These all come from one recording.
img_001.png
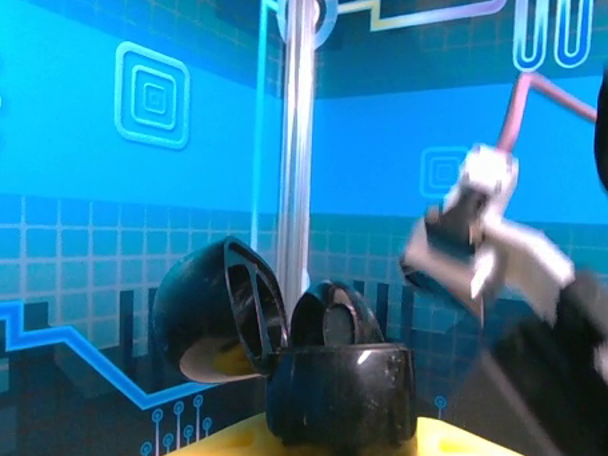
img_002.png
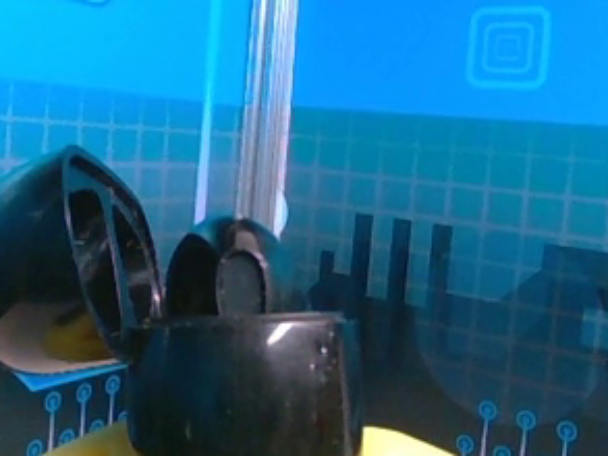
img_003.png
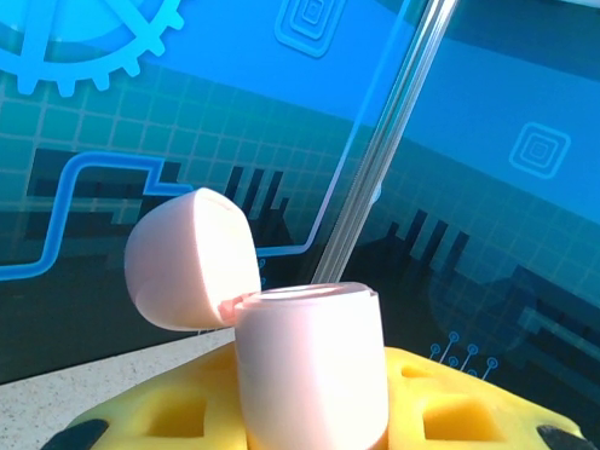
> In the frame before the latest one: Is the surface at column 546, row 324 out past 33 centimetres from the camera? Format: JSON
{"result": true}
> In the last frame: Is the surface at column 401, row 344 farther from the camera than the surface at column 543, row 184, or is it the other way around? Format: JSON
{"result": "surface at column 401, row 344"}
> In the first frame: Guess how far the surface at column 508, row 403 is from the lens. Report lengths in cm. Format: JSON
{"result_cm": 15.8}
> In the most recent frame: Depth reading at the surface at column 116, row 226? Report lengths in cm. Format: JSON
{"result_cm": 57.9}
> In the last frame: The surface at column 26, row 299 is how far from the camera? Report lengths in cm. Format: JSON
{"result_cm": 53.8}
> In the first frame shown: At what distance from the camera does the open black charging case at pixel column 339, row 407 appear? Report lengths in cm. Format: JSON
{"result_cm": 5.9}
